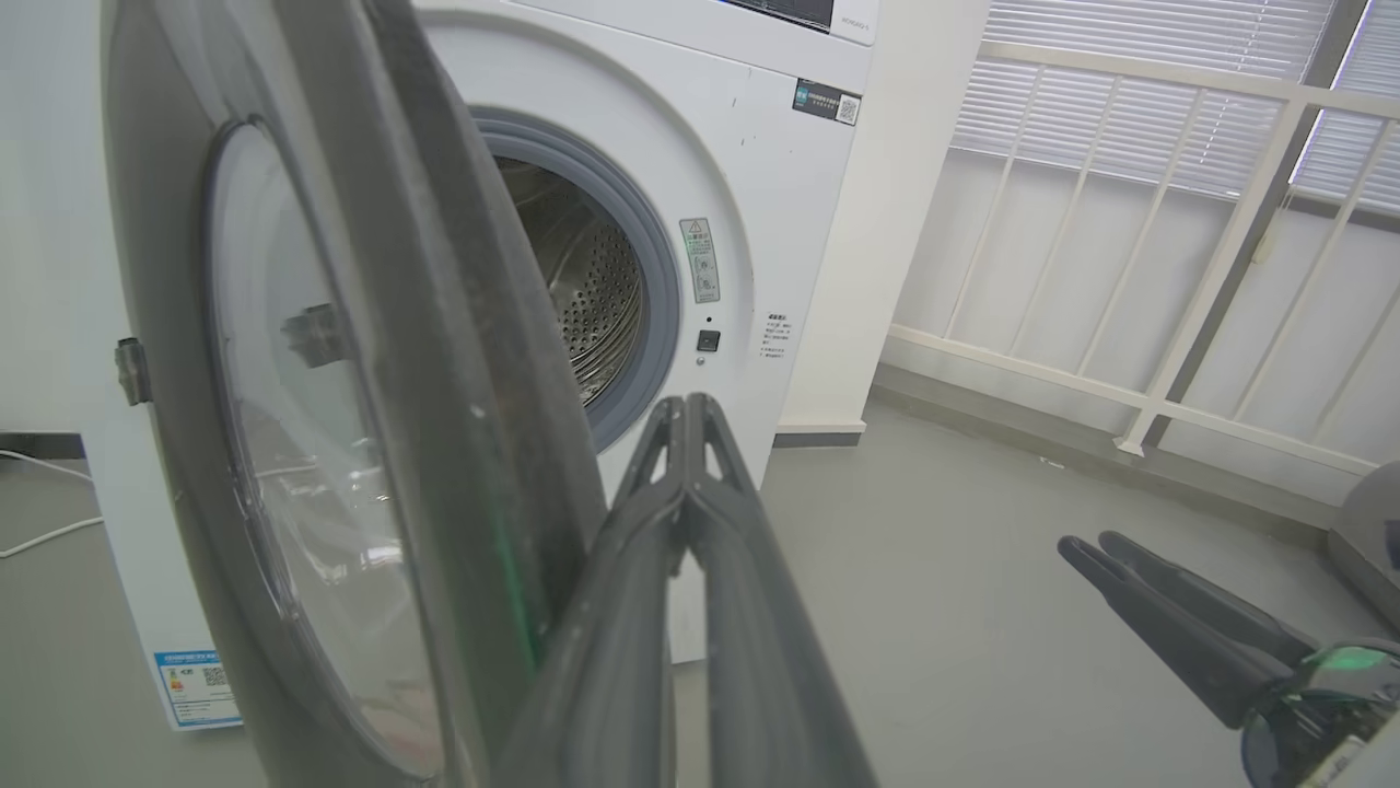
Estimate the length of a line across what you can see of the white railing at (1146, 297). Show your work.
Physical size ≈ 99.0 cm
Edges: (1125, 451), (1180, 67)
Size in the image = √((1180 − 1125)² + (451 − 67)²) = 388 px
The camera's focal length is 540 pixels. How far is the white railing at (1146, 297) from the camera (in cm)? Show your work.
Distance = focal length × physical size / size in the image = 540 × 99.0 / 388 = 137.8 cm
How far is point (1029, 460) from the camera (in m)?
1.51
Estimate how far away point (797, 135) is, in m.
0.47
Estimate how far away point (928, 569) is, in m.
1.02
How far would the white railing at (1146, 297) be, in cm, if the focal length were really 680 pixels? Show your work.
Distance = focal length × physical size / size in the image = 680 × 99.0 / 388 = 173.5 cm
